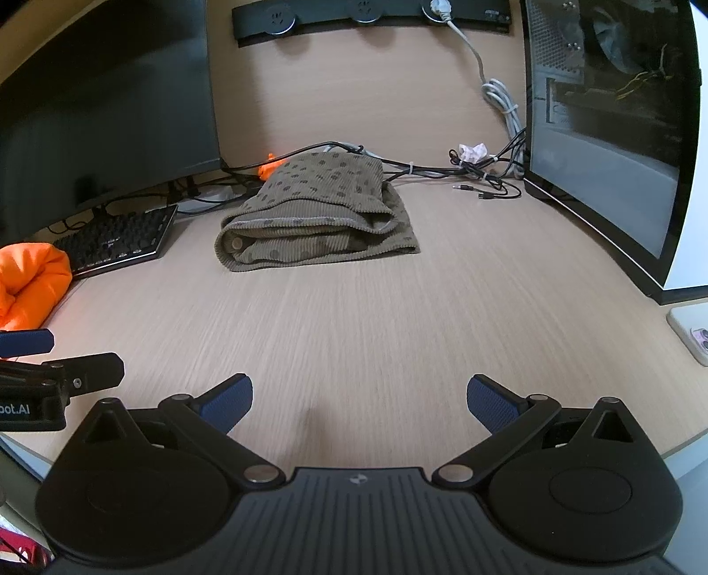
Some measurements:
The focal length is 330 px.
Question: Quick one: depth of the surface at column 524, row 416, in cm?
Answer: 7.7 centimetres

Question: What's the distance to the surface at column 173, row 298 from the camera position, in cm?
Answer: 31.3 centimetres

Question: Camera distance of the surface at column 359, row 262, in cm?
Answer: 33.3 centimetres

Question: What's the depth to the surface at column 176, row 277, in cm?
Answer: 34.8 centimetres

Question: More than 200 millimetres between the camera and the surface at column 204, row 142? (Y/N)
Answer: Y

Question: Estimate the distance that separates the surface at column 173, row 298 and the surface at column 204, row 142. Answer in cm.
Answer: 26.2 centimetres

